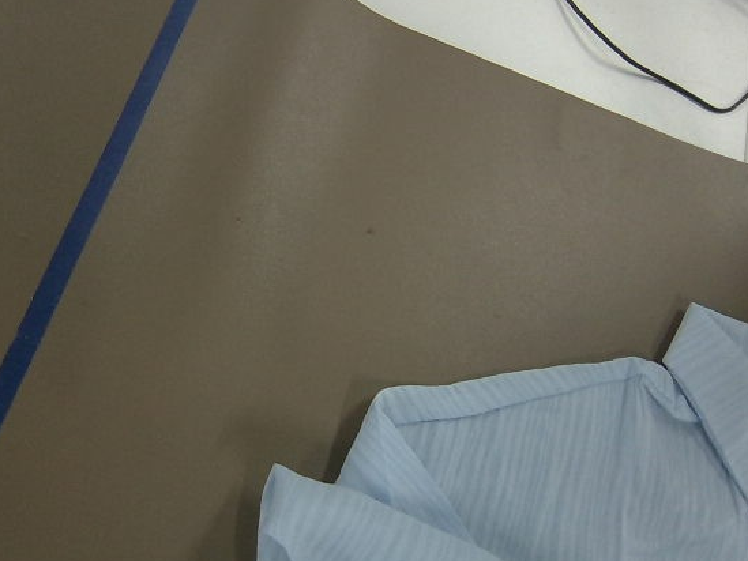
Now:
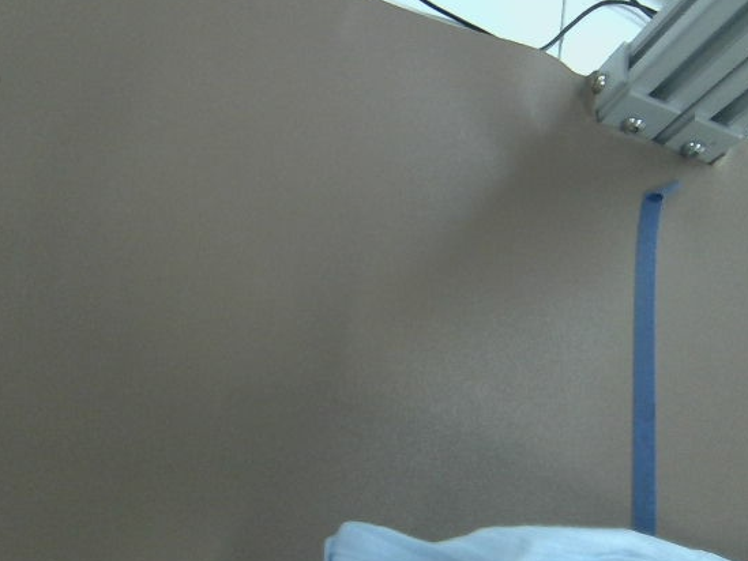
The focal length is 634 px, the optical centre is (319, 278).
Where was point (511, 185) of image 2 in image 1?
out of view
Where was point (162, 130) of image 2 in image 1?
[498, 271]
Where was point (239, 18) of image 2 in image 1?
[541, 155]
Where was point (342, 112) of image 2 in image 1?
[629, 245]
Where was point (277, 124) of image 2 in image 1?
[581, 260]
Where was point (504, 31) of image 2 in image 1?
[700, 86]
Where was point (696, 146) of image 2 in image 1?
out of view
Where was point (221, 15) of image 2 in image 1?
[528, 154]
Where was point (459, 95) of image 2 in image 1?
[719, 221]
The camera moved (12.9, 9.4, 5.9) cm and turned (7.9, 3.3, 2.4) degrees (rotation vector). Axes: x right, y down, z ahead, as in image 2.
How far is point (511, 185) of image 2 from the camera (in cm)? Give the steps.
In image 1: out of view, so can't triangulate
Depth ≈ 27.7 cm
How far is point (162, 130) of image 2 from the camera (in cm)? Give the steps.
In image 1: (498, 271)
Lens distortion: small
Without the rotation = (498, 271) rotated by (-7.9, -3.3, -2.4) degrees = (462, 352)
Shift in x = 462 − 162 = 300 px
Pixels from centre = 462 − 319 = 143 px
Depth = (focal length × move right − pixels from centre × move ahead) / shift = (634 × 12.9 − 143 × 5.9) / 300 = (8178.6 − 843.7) / 300 = 7334.9 / 300 = 24.4 cm
